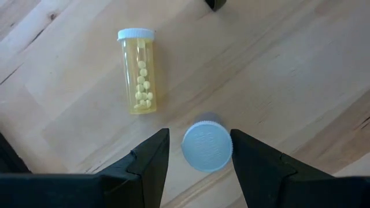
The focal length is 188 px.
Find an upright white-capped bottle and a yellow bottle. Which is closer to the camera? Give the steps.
Upright white-capped bottle: pixel (207, 146), depth ≈ 9.8 cm
Yellow bottle: pixel (139, 72), depth ≈ 15.6 cm
Depths: 9.8 < 15.6
Closer to the camera: upright white-capped bottle
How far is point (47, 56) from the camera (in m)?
0.170
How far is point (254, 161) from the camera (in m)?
0.078
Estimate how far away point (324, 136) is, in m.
0.147
